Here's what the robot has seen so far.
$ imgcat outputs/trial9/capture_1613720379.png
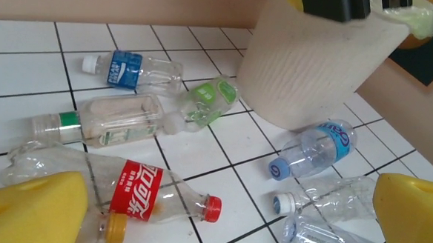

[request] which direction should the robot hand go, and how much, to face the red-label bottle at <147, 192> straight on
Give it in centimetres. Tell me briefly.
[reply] About 9.0 cm left and 18.2 cm down.
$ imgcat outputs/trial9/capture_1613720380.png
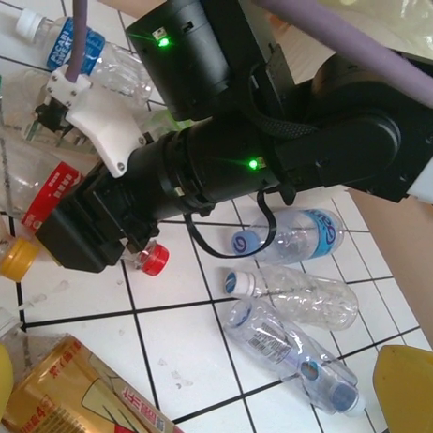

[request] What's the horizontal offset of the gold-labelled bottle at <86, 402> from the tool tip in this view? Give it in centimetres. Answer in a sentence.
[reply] It's 6.2 cm left.
